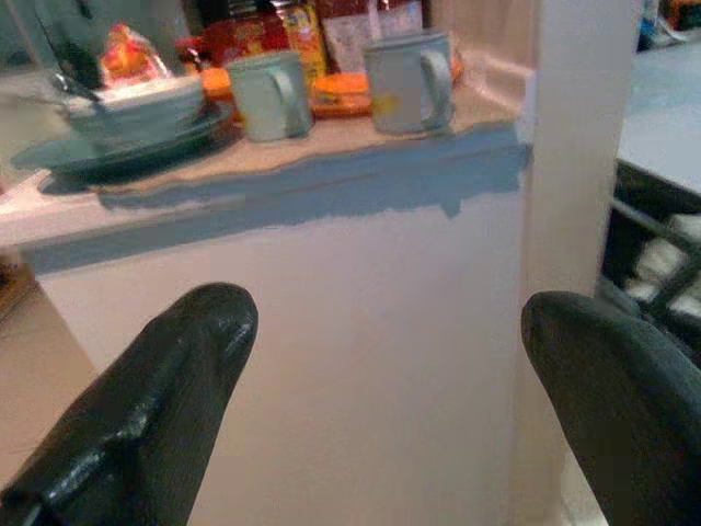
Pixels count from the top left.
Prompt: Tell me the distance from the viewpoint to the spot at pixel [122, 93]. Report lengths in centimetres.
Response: I'd estimate 50.8 centimetres.

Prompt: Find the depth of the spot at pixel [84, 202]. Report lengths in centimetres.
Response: Roughly 40.0 centimetres.

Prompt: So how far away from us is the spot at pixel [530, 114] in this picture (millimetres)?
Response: Maybe 421 millimetres.

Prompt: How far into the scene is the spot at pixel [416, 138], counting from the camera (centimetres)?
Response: Approximately 40.4 centimetres.

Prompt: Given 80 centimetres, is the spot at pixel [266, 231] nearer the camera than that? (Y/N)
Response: Y

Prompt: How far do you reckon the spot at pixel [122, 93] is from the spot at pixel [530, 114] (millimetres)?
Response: approx 444 millimetres

